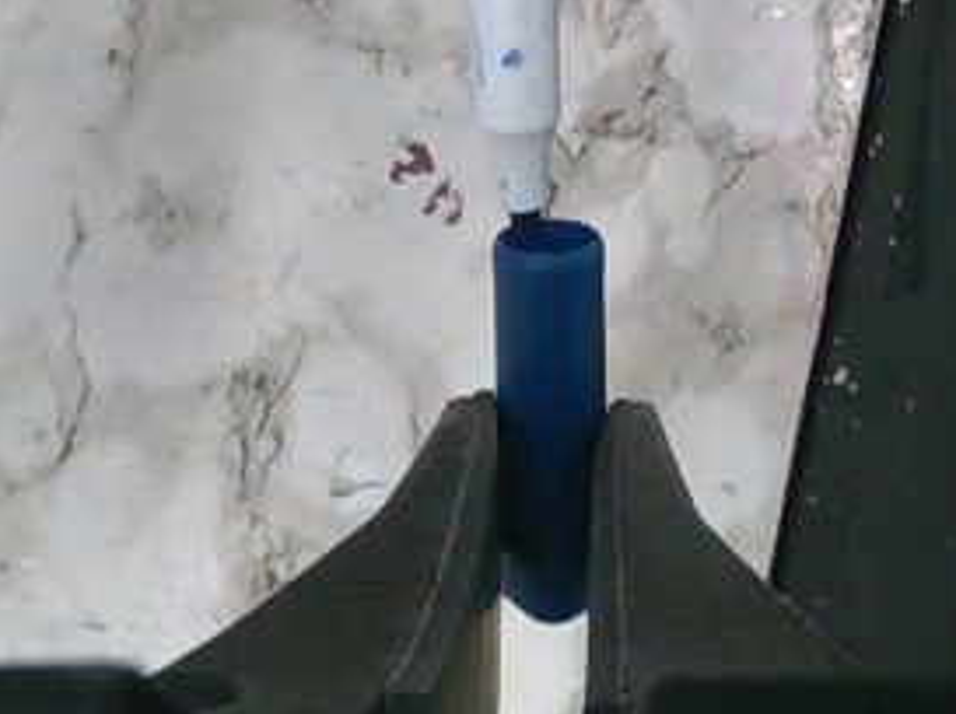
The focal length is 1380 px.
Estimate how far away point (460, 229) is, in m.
0.294
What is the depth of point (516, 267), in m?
0.132
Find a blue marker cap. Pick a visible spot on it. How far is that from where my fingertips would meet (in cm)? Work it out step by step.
Where the fingertips would meet: at (558, 435), depth ≈ 14.9 cm
Blue marker cap: at (548, 351), depth ≈ 13.4 cm
Ahead = object depth − fingertip depth = 13.4 − 14.9 = -1.5 cm
Right of the fingertips ≈ 0.0 cm
Down from the fingertips ≈ -1.0 cm
Straight-line distance = √(ahead² + right² + down²) = √((-1.5)² + 0.0² + (-1.0)²) = 1.8 cm
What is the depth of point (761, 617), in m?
0.087
